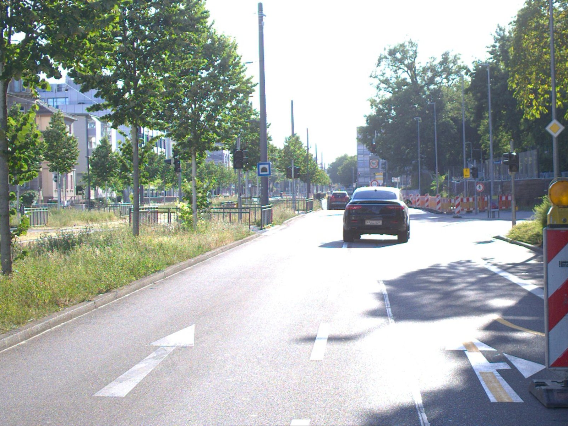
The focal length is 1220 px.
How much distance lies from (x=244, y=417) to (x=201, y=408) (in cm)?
40

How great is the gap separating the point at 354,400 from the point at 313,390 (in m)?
0.63

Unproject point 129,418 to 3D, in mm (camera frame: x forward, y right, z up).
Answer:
(8444, -1069, -1410)

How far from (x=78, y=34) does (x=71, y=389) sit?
25.0ft

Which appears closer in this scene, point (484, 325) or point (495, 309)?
point (484, 325)

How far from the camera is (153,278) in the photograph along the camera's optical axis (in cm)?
2029

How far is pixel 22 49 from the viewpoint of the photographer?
16751mm

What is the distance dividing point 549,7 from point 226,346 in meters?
28.7

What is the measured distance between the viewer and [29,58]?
16.7 meters

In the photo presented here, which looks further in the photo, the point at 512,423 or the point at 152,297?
the point at 152,297

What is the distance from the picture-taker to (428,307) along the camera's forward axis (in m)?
16.3

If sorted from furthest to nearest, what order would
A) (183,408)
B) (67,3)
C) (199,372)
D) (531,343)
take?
(67,3) > (531,343) > (199,372) > (183,408)

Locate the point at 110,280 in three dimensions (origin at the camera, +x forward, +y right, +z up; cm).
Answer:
(1817, -258, -100)

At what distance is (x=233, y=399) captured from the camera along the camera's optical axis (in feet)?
30.1

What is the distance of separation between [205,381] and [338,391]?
1.17 meters

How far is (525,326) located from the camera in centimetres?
1417

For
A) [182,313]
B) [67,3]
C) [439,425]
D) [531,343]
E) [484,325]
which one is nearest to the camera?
[439,425]

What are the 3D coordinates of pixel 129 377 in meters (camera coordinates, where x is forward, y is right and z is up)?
(10.24, -1.30, -1.37)

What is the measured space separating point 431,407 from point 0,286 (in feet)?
25.7

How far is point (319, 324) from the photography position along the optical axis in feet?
46.8

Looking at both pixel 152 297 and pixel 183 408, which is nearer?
pixel 183 408

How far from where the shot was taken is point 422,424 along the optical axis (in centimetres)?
819

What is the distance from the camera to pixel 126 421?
8273mm
